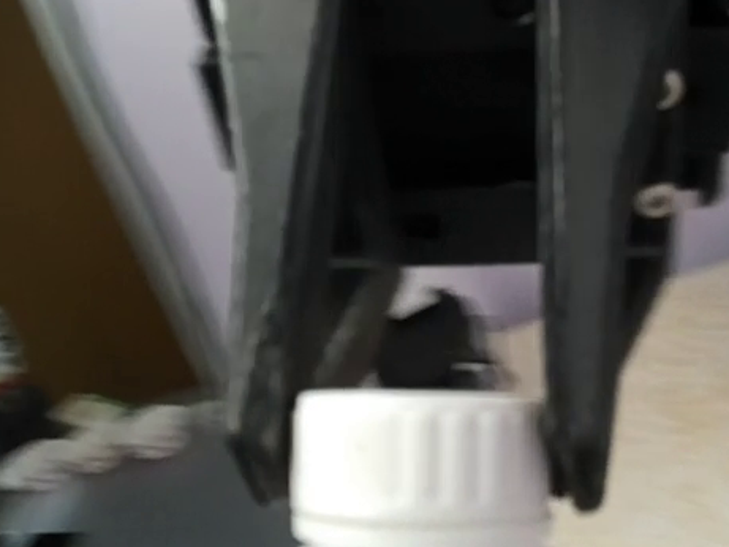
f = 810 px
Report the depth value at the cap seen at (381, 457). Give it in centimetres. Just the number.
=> 7.5
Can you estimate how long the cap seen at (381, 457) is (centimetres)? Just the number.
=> 2.6
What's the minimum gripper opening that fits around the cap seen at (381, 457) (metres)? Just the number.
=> 0.013
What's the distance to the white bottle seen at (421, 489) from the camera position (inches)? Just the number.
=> 2.9
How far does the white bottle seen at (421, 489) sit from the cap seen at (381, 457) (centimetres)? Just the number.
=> 0.5
